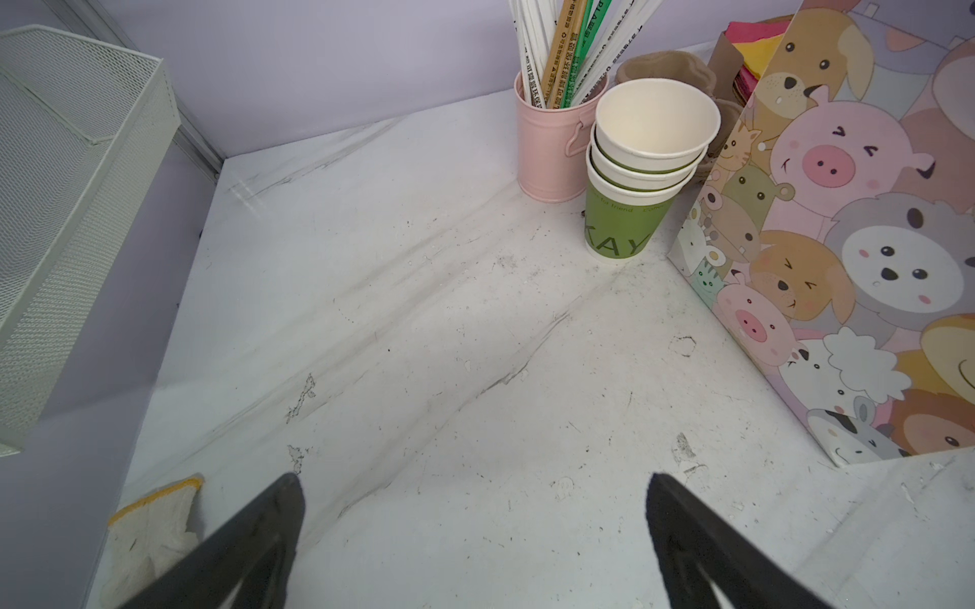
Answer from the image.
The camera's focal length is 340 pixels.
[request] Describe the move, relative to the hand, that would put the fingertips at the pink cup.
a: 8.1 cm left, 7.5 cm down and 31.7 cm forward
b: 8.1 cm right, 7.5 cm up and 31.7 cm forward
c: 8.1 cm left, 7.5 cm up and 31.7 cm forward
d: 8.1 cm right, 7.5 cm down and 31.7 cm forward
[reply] b
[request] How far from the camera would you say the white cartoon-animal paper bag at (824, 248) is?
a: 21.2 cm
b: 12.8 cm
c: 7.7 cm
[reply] a
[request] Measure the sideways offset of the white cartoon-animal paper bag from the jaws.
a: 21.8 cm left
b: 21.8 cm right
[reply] b
